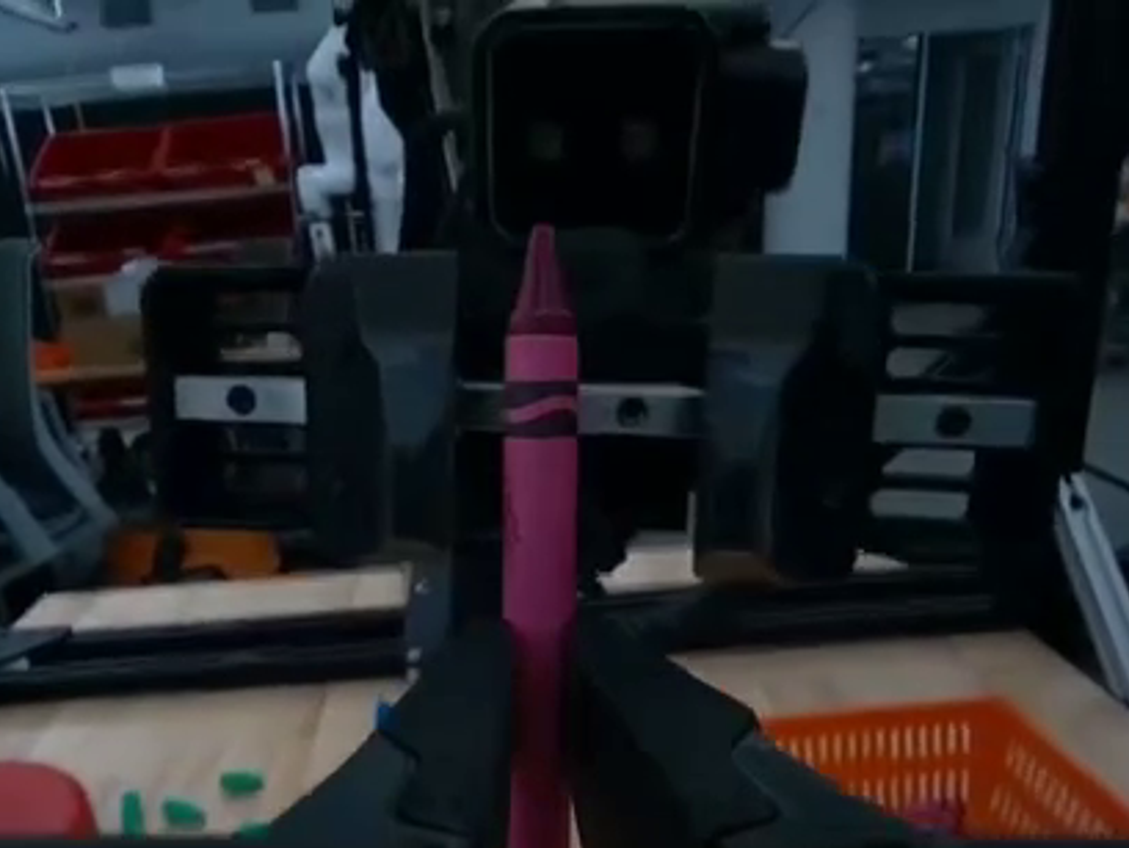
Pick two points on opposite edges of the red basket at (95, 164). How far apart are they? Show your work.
Real size ≈ 52.8 cm
Edge pixels: (32, 168), (161, 157)
Size in the image = √((161 − 32)² + (168 − 157)²) = 129 px
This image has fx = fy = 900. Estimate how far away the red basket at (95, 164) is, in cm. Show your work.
Depth = focal length × real size ÷ size in the image = 900 × 52.8 ÷ 129 = 368.4 cm
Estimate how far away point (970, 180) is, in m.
5.116
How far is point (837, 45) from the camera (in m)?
4.862
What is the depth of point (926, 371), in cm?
18.0
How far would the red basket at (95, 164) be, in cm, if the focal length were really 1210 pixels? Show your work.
Depth = focal length × real size ÷ size in the image = 1210 × 52.8 ÷ 129 = 495.3 cm
